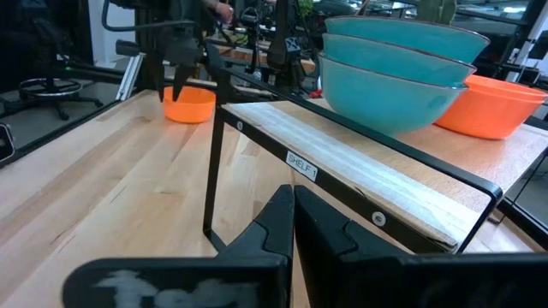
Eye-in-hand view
From this vantage point, how far off is the orange bowl at pixel (189, 105)? Answer 'NOT_FOUND' if you can't see it.
Answer: around 551 mm
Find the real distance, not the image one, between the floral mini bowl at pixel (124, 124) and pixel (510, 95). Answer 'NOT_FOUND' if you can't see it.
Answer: NOT_FOUND
